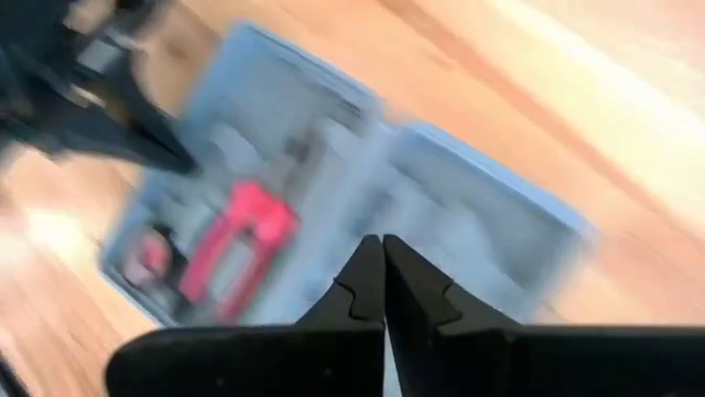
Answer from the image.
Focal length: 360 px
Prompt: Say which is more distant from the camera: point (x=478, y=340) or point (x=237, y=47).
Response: point (x=237, y=47)

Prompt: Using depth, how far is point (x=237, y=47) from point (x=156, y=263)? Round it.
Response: 7 in

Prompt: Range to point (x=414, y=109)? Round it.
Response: 9 in

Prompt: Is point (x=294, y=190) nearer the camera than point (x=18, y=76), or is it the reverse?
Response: point (x=18, y=76)

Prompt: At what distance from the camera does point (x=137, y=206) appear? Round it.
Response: 11 in

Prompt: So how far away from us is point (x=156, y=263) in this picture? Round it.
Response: 10 in

